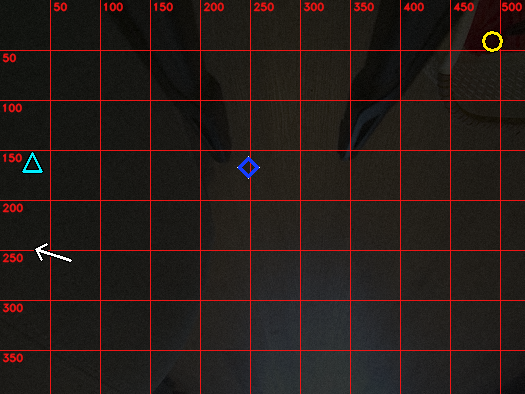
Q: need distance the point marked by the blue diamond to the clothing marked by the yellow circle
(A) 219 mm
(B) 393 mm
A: B
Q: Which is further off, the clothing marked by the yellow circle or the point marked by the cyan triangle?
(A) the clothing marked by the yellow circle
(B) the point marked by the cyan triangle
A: A
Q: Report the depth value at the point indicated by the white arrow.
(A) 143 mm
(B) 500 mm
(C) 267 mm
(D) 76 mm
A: A
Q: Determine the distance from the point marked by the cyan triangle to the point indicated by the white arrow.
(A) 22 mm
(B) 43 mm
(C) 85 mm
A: B
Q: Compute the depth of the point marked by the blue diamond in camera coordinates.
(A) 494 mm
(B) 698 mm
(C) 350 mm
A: A
